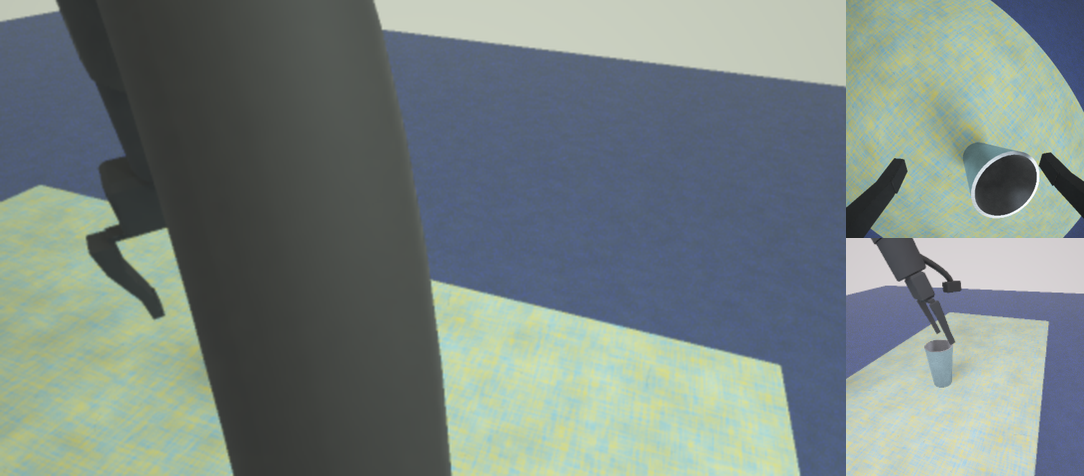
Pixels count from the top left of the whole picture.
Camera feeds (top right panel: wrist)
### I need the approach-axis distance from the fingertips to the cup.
4.8 centimeters.

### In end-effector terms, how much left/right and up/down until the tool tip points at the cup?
4.0 centimeters to the right, 6.3 centimeters down.

